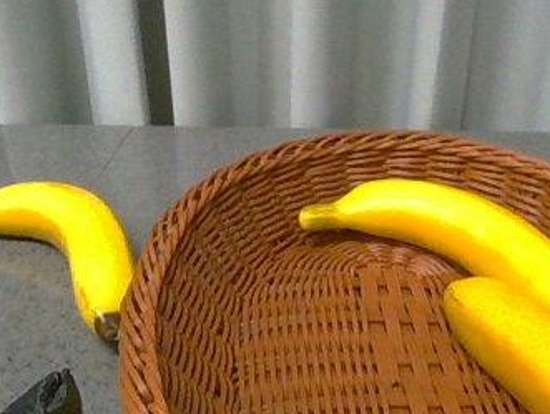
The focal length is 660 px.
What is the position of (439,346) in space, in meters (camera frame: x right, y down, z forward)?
(0.083, 0.070, 0.330)

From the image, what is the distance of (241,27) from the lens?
0.634 m

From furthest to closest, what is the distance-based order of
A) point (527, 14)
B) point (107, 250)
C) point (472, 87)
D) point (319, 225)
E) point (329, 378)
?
point (472, 87)
point (527, 14)
point (319, 225)
point (107, 250)
point (329, 378)

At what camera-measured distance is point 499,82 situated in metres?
0.643

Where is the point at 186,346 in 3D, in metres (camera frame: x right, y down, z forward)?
(-0.039, 0.061, 0.289)

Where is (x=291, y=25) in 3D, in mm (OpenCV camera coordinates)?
(15, -165, 610)

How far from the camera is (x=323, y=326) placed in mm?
342

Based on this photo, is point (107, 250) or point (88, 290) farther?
point (107, 250)

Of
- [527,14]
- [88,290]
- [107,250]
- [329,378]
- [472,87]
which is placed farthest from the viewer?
[472,87]

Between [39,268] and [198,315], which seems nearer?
[198,315]

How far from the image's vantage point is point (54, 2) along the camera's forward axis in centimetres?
63.3

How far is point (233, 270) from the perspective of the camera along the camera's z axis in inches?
14.53

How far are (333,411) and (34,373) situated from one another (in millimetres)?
153

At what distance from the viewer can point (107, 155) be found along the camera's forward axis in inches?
22.66

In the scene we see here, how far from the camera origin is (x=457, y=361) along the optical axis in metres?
0.319

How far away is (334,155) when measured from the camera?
42.0 centimetres

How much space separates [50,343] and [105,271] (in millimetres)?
48

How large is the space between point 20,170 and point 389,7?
358mm

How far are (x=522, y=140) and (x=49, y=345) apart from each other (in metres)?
0.461

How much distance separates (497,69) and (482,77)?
0.051 feet

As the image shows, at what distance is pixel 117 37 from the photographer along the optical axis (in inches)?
24.08

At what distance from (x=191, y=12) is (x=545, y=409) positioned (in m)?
0.463

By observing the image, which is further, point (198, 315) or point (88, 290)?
point (88, 290)
